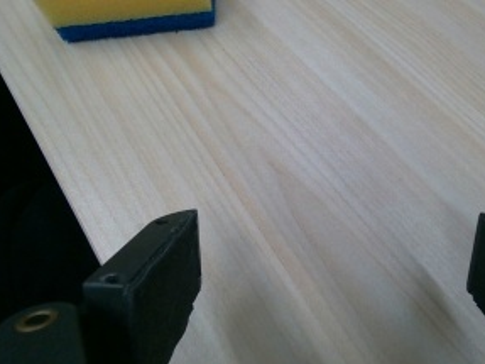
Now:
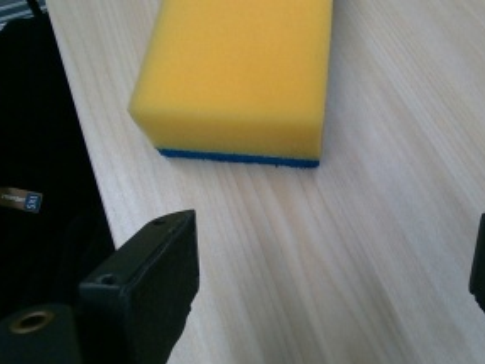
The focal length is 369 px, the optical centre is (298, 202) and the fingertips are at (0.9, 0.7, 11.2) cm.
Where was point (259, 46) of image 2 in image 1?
out of view
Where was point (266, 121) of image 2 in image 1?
out of view
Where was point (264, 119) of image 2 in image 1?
out of view
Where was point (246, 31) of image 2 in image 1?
out of view
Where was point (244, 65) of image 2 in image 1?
out of view
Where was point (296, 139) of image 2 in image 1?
out of view
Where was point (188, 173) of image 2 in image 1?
[96, 58]
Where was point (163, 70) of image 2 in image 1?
out of view
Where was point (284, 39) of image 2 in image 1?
out of view
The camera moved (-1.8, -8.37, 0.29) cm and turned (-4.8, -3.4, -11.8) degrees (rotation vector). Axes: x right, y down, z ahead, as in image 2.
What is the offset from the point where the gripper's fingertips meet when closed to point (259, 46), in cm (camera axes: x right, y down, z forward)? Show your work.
Same point in image 1: out of view, so can't triangulate
Estimated depth ~ 13.8 cm
Right of the camera = (x - centre x) * depth / focal length = (259 - 298) * 13.8 / 369 = -1.5 cm
Down from the camera = (y - centre y) * depth / focal length = (46 - 202) * 13.8 / 369 = -5.8 cm
From the fingertips = (right, down, depth) - fingertips = (-1.5, -5.8, 13.8) - (0.9, 0.7, 11.2) = (-2.4, -6.5, 2.6) cm
Between the fingers? no
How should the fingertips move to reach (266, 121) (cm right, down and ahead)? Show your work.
Same point in image 1: out of view, so can't triangulate
Estimated depth ~ 12.9 cm
Right of the camera = (x - centre x) * depth / focal length = (266 - 298) * 12.9 / 369 = -1.1 cm
Down from the camera = (y - centre y) * depth / focal length = (121 - 202) * 12.9 / 369 = -2.8 cm
From the fingertips = (right, down, depth) - fingertips = (-1.1, -2.8, 12.9) - (0.9, 0.7, 11.2) = (-2.0, -3.5, 1.7) cm
Between the fingers? no
